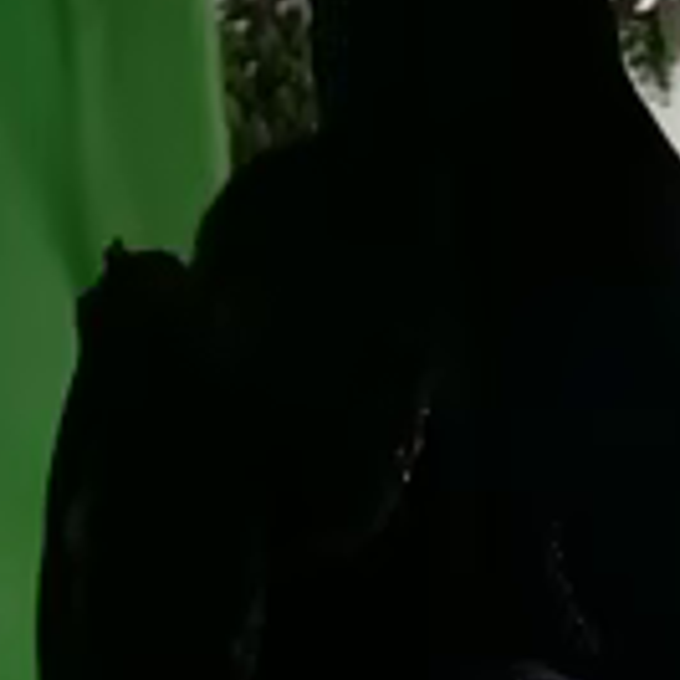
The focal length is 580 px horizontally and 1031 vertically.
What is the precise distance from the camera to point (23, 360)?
3.418ft

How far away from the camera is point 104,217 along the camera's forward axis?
3.830ft

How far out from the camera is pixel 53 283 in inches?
42.81

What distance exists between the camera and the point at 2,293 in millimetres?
1018

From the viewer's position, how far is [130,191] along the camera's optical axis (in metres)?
1.211

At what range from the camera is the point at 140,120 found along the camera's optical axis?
122.7 centimetres

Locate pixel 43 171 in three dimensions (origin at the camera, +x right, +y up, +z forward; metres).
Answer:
(-0.551, 0.177, 1.078)

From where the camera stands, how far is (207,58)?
53.45 inches

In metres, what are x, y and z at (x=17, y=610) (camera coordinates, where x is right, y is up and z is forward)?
(-0.564, -0.267, 1.022)

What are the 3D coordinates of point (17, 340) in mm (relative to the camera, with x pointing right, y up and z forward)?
(-572, 0, 1035)

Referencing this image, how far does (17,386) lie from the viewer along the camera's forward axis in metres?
1.033

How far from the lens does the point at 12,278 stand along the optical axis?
103.2 cm
